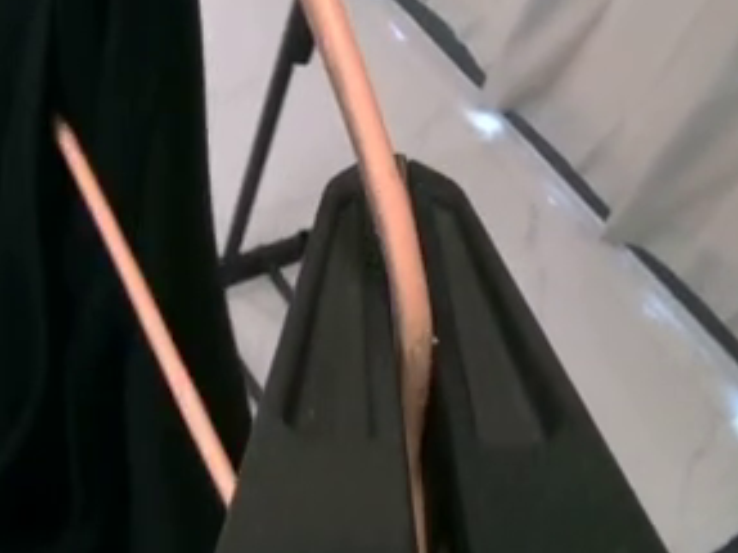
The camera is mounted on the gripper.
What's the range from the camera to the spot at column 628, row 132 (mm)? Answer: 1650 millimetres
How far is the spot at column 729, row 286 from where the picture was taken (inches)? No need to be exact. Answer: 62 inches
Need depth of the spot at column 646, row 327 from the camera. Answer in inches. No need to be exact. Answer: 62 inches
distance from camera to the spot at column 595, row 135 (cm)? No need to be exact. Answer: 171 centimetres
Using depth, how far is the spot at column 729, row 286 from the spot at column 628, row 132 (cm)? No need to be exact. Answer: 34 centimetres
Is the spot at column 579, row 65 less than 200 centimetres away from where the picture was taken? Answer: yes
